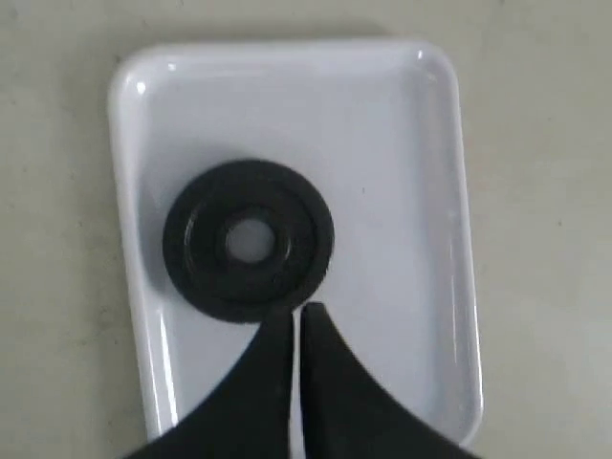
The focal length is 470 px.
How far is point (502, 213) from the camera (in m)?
0.296
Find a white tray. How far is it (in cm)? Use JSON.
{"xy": [402, 191], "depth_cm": 27.9}
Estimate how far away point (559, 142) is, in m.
0.304
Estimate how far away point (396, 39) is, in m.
0.270
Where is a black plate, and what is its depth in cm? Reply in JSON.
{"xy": [247, 240], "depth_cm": 25.6}
